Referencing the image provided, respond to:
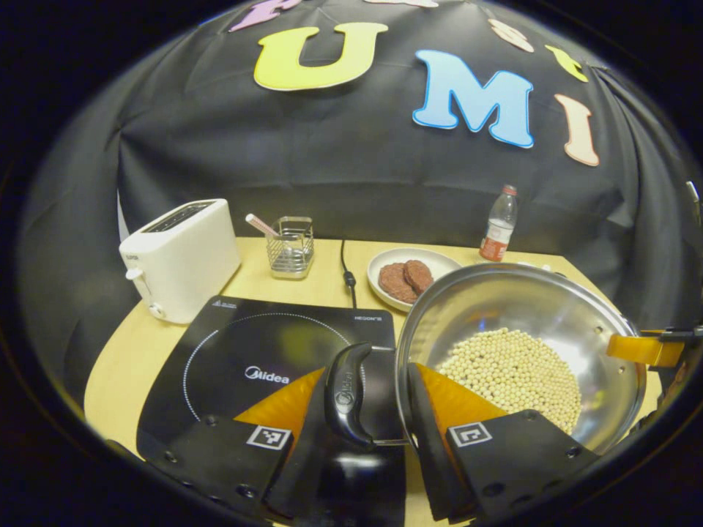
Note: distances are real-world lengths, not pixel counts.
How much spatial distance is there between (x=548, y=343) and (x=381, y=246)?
1.584ft

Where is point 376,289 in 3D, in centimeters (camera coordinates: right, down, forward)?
(4.4, 5.3, 41.4)

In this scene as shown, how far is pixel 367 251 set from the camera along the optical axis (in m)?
0.590

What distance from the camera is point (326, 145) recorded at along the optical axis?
0.499m

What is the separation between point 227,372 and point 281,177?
0.508 meters

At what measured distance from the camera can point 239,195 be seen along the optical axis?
56.0 cm

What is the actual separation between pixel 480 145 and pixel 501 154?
7.4cm

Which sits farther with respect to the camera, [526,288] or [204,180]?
[204,180]

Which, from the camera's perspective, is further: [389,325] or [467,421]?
[389,325]

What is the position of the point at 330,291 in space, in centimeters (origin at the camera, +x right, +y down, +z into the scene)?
(-4.1, 6.2, 45.0)

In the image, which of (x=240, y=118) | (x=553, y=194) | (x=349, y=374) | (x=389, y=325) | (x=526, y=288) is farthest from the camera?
(x=553, y=194)

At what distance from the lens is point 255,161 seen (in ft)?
1.668

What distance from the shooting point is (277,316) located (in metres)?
0.305

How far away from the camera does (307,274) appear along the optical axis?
49.6cm

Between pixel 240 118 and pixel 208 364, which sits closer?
pixel 208 364

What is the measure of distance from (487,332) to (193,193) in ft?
2.501

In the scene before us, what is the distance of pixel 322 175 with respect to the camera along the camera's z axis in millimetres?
542

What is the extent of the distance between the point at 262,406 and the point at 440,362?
0.165 meters

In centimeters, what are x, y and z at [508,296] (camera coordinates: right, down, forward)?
(17.8, 4.2, 22.0)

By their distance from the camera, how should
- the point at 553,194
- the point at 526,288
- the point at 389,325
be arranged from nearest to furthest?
the point at 526,288 → the point at 389,325 → the point at 553,194

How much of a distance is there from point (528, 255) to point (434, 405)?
728 mm

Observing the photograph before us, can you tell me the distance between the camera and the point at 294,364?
23.6 cm

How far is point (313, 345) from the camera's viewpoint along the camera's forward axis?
264 millimetres
